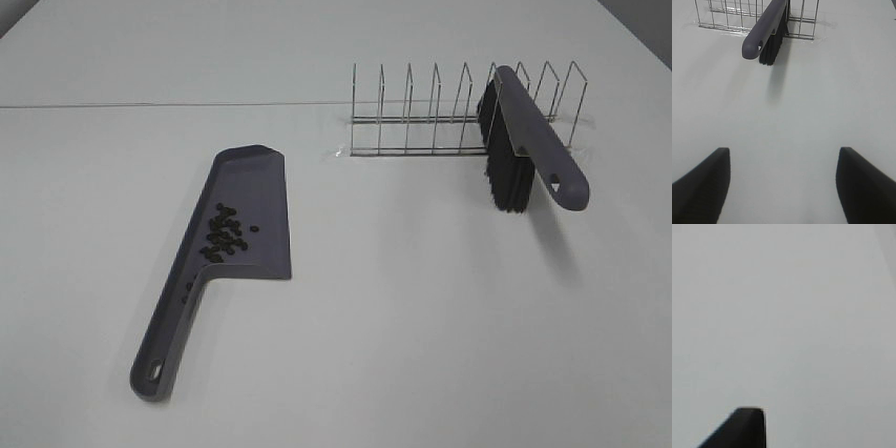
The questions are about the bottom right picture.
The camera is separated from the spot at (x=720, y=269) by 0.544 meters.
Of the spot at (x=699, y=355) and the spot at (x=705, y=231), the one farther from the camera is the spot at (x=705, y=231).
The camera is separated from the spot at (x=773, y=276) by 0.524 meters.
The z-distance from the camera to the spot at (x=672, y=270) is 0.555 meters.
